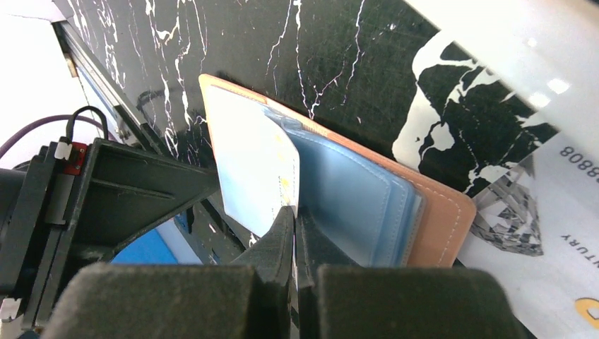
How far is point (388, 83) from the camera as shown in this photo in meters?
0.098

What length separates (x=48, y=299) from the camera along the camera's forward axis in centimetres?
15.1

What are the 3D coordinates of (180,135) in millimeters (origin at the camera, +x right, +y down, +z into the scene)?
(-105, -33, 267)

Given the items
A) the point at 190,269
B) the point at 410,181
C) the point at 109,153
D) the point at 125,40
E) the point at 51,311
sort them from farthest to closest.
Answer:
1. the point at 125,40
2. the point at 109,153
3. the point at 51,311
4. the point at 410,181
5. the point at 190,269

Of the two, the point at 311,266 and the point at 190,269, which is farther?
the point at 311,266

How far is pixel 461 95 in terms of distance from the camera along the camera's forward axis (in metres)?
0.083

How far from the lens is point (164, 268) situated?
0.110 ft

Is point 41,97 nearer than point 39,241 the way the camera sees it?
No

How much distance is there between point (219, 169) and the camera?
20.0 centimetres

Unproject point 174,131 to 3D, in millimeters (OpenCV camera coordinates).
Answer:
(-114, -38, 276)

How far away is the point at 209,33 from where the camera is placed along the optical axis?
167mm

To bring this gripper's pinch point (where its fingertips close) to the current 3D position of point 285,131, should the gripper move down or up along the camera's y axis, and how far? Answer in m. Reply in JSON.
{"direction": "up", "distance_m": 0.037}

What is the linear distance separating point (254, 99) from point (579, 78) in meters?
0.122

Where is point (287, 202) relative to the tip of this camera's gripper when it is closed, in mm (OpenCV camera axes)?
(-4, -5, 0)

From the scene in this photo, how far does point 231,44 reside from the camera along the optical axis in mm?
155

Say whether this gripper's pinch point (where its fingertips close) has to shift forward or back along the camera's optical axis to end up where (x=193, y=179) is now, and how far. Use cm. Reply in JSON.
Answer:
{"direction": "forward", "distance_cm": 5.9}

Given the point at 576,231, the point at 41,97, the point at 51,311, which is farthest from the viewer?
the point at 41,97

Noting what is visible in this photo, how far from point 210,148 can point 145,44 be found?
0.343 ft

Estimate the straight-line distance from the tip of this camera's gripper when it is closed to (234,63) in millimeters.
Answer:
83

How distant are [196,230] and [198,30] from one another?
0.251 meters

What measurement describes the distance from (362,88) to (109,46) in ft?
1.089

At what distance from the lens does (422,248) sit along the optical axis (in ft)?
0.358

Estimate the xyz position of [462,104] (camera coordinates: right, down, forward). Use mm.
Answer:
(45, -19, 84)

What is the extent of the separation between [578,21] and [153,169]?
0.671 feet

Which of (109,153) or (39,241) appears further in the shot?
(109,153)

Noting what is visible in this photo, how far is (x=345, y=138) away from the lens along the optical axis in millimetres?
121
